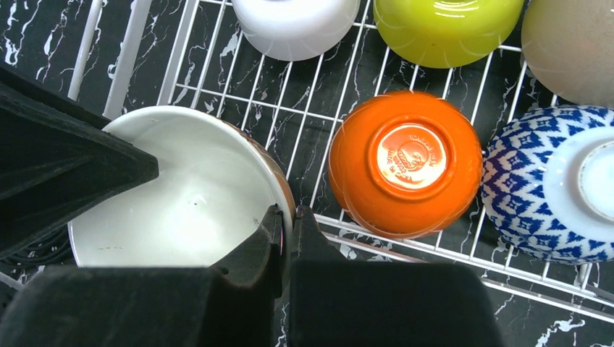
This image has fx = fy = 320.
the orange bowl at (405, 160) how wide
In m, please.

0.105 m

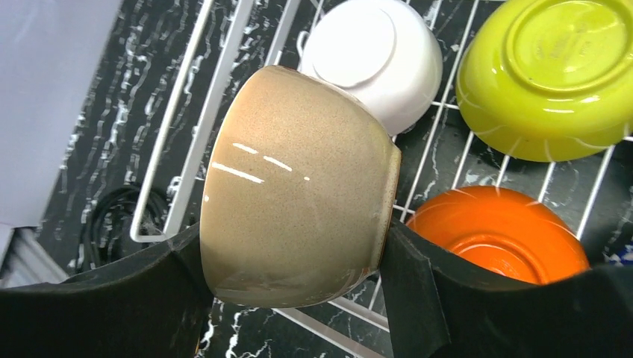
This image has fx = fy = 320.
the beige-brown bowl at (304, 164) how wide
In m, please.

0.065 m

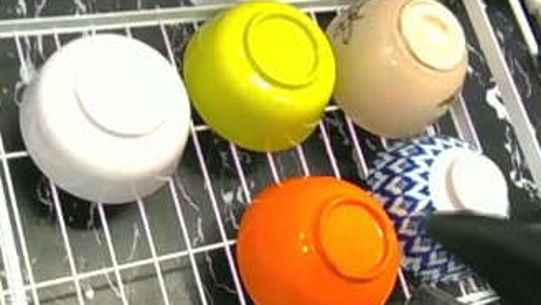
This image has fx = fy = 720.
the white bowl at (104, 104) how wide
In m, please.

0.102 m

